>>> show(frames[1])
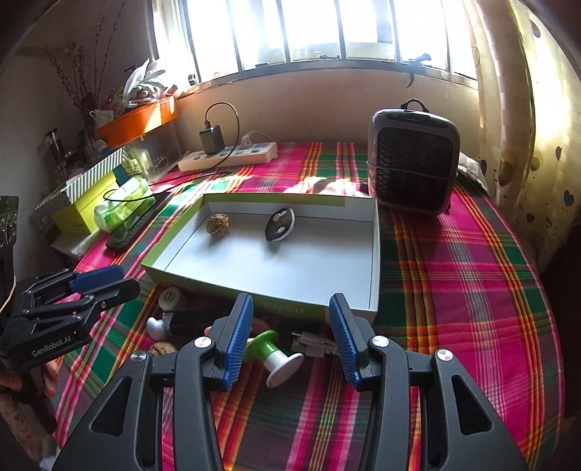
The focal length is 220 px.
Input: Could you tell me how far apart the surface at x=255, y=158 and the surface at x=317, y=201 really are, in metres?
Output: About 0.246 m.
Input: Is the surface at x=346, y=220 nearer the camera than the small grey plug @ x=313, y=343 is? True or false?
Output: False.
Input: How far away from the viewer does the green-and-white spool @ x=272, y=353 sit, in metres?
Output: About 0.141 m.
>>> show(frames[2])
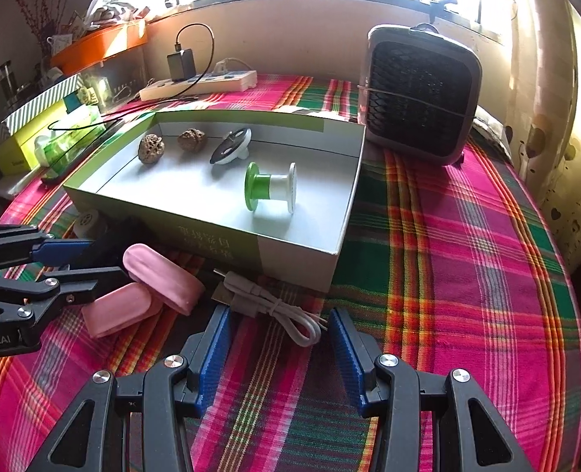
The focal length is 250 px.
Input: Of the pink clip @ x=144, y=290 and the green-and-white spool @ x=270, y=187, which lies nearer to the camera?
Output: The pink clip.
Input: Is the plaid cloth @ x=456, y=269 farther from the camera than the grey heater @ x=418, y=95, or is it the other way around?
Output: The grey heater.
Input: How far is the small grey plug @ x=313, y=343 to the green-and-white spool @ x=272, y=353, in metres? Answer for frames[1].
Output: About 0.033 m.
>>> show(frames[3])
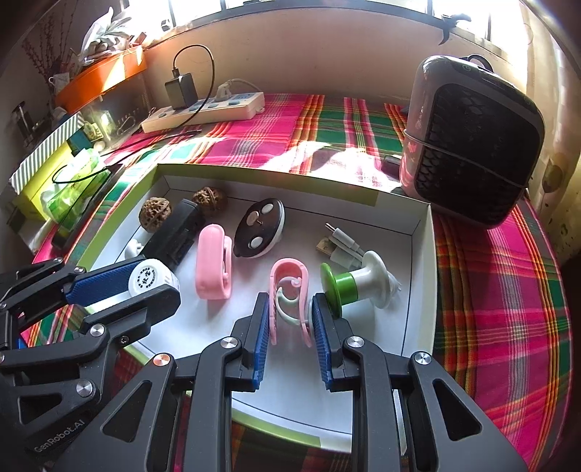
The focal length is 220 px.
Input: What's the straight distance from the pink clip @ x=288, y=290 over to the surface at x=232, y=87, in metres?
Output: About 0.391 m.
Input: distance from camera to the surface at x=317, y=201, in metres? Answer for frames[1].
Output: About 0.266 m.
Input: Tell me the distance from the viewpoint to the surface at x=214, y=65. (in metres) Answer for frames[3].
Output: About 0.354 m.
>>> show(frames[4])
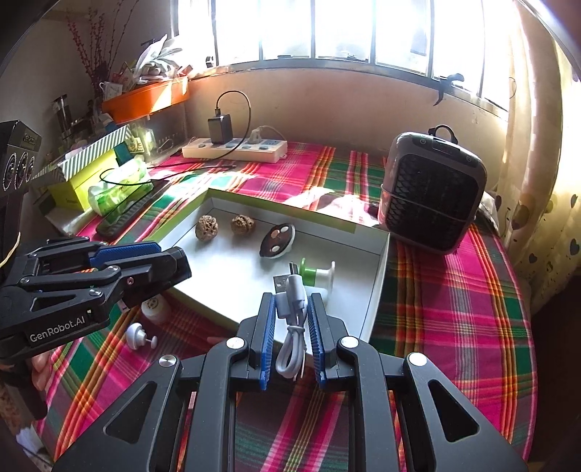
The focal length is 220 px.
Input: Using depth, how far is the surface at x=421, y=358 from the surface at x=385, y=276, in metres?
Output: About 0.167 m.
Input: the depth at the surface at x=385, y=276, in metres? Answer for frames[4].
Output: About 0.222 m.
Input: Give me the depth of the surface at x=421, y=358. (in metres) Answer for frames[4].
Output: About 0.064 m.
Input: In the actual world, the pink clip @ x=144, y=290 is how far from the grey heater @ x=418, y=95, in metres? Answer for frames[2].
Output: About 0.253 m.
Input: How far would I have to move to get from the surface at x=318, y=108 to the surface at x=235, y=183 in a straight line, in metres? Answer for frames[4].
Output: About 0.294 m.
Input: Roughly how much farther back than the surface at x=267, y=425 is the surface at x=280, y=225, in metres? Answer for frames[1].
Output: About 0.132 m.
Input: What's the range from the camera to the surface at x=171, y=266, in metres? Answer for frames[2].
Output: About 0.123 m.
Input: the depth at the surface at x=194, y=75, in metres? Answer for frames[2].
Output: About 0.425 m.
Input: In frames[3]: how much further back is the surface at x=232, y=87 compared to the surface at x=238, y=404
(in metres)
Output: About 0.231 m.
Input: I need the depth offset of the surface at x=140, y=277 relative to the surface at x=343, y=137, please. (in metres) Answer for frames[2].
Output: About -0.102 m.
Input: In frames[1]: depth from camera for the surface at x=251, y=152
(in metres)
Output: About 0.449 m.
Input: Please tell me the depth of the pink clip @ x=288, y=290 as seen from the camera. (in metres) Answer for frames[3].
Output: About 0.122 m.
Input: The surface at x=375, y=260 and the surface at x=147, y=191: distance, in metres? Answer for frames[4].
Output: About 0.431 m.
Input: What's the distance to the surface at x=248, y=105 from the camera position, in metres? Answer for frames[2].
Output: About 0.329 m.
